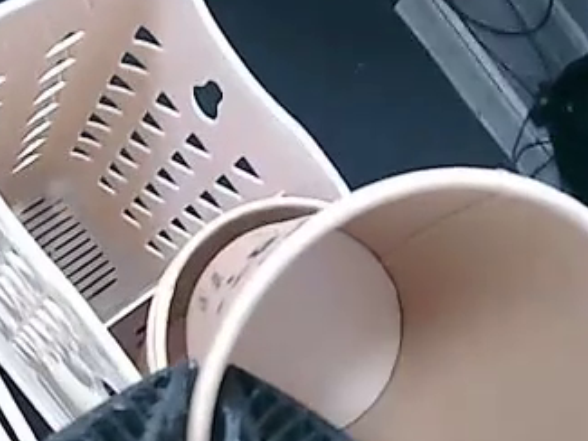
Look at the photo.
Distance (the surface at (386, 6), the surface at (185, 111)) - 218 mm
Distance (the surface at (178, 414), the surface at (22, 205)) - 230 mm
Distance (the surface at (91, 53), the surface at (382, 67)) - 210 mm
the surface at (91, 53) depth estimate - 246 mm
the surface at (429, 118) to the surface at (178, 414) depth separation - 310 mm
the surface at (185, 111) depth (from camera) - 250 mm
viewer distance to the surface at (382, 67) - 425 mm
